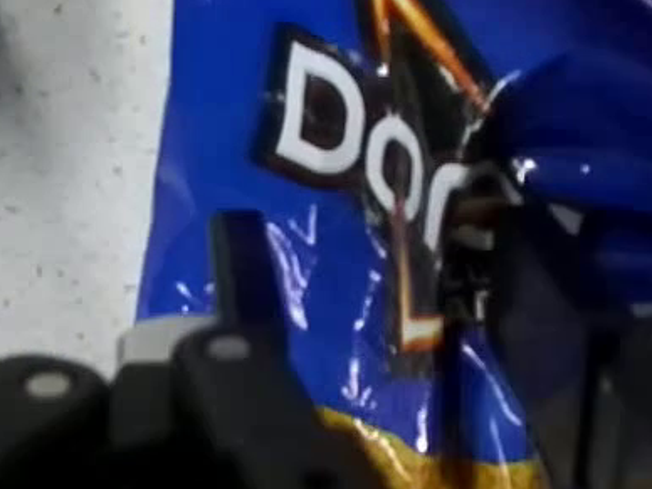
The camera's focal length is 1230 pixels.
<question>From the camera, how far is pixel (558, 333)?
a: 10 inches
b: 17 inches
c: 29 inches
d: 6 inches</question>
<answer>d</answer>
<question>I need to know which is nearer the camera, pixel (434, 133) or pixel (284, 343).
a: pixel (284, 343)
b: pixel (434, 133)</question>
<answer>a</answer>
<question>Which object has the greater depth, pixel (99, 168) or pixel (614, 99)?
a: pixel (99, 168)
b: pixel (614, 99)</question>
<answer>a</answer>
